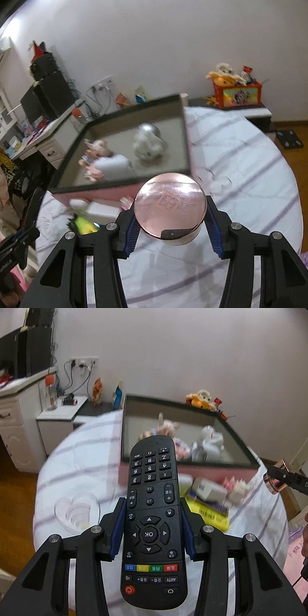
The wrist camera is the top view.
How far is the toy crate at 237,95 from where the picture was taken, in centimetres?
82.4 centimetres
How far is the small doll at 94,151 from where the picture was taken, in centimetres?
27.2 centimetres
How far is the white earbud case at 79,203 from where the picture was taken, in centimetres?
19.6 centimetres
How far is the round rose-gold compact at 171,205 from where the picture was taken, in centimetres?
8.6 centimetres
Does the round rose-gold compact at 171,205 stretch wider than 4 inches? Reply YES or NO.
NO
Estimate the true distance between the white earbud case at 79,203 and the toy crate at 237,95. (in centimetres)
99.7 centimetres
